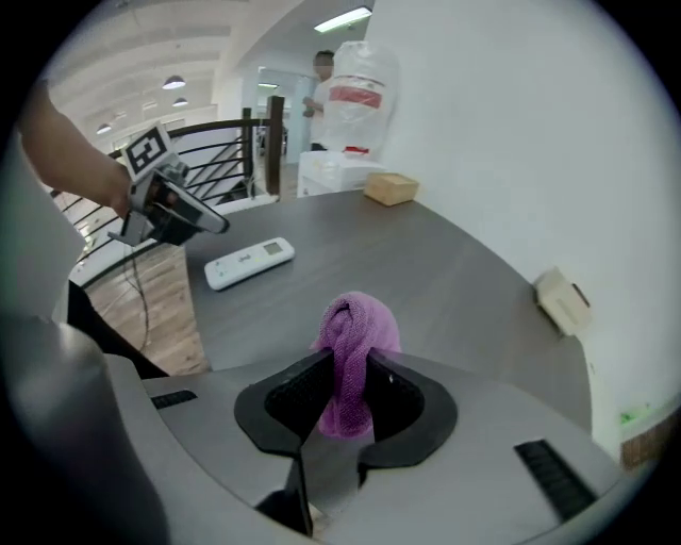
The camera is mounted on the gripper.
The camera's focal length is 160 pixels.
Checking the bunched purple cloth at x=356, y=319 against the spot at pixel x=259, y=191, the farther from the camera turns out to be the spot at pixel x=259, y=191.
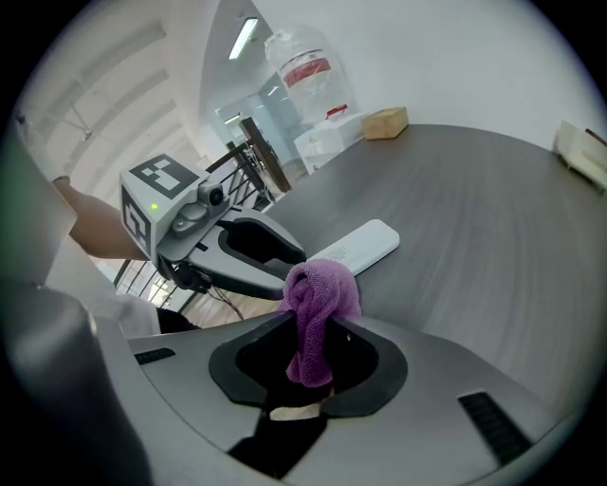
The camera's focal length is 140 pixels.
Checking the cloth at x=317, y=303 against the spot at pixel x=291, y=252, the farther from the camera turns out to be the spot at pixel x=291, y=252.
